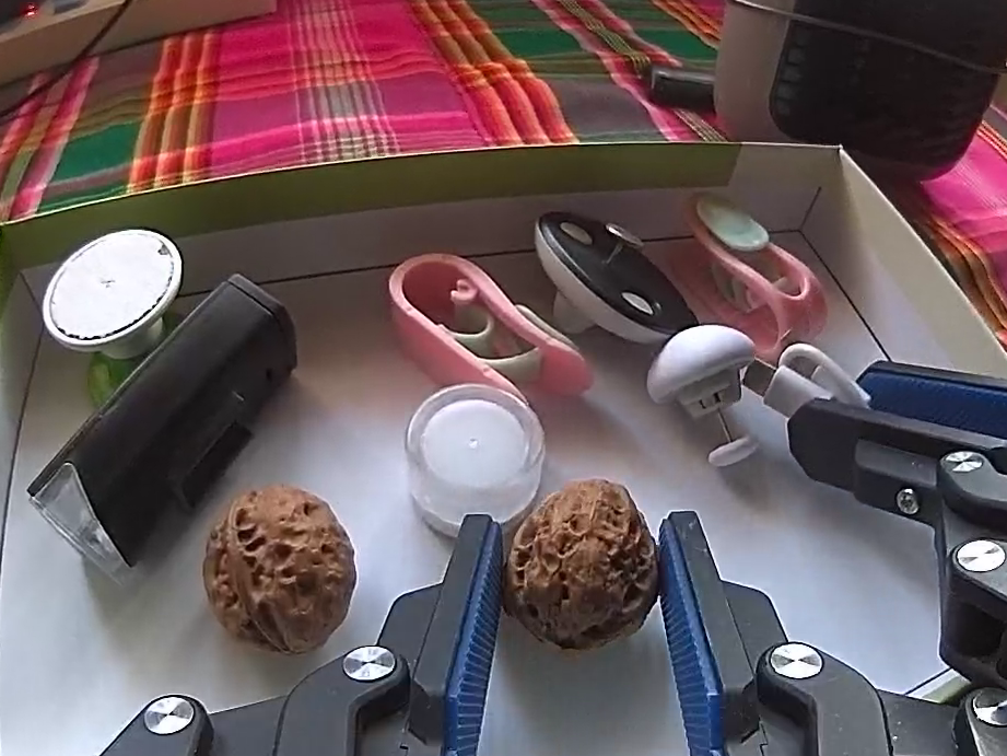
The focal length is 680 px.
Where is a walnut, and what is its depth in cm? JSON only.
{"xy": [576, 560], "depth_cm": 10.3}
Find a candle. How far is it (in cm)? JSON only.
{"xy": [475, 455], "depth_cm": 12.3}
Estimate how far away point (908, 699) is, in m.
0.072
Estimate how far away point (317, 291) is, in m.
0.164
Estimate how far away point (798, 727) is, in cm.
6.9
